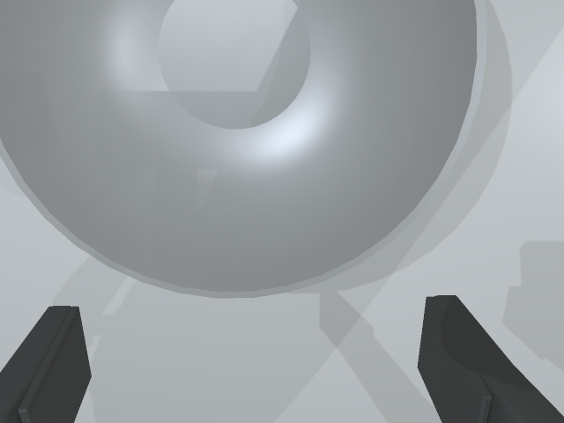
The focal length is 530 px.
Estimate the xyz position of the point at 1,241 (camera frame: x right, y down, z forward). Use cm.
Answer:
(-14.4, 1.6, 26.6)

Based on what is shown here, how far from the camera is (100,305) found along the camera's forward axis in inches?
11.18

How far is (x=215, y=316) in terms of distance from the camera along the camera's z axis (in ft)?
0.95

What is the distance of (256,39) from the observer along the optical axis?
228 millimetres

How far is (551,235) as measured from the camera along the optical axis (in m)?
0.28

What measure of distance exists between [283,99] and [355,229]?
7.0 cm

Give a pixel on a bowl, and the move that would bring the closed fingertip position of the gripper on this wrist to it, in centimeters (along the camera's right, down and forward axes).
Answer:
(228,128), offset (-1.8, -6.6, 12.6)

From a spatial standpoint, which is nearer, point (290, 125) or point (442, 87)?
point (442, 87)

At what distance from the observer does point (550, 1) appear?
232 mm

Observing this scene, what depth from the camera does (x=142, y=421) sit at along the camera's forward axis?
31.9 centimetres

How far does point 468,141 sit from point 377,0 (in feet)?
0.28

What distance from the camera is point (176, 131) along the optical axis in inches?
9.45

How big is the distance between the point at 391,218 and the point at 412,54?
2.48 inches

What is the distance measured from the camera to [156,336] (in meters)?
0.29

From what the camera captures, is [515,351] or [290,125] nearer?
[290,125]

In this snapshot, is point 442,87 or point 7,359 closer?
point 442,87

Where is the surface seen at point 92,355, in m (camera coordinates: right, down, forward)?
(-0.107, 0.082, 0.297)
